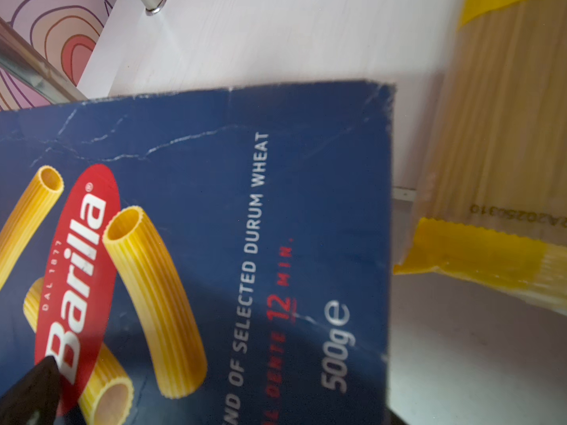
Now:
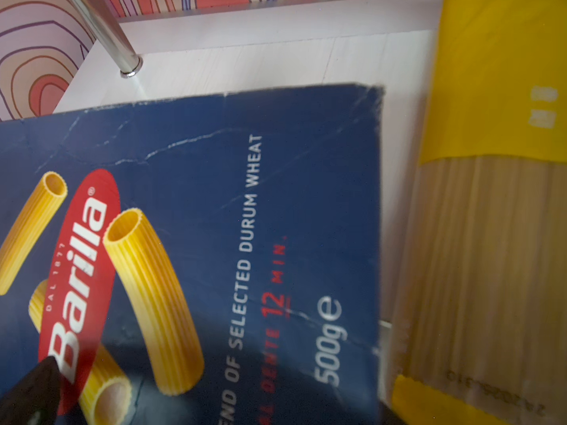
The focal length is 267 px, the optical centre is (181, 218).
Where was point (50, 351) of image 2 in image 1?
moved
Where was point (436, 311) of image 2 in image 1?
[462, 159]
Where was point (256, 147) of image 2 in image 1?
moved
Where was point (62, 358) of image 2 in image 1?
moved
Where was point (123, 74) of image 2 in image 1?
[148, 11]
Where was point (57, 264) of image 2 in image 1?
moved
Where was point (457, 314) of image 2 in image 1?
[483, 156]
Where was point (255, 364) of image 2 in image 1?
moved
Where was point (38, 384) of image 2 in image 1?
on the gripper
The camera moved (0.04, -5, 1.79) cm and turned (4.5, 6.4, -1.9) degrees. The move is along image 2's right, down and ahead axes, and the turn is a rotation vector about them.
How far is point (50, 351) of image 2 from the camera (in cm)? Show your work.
Match in image 1: it moved, so can't triangulate
Depth: about 10.0 cm
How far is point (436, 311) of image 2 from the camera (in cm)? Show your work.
Match in image 1: (462, 159)
Lens distortion: small, but non-square pixels can throw off triangulation
Depth: about 11.8 cm
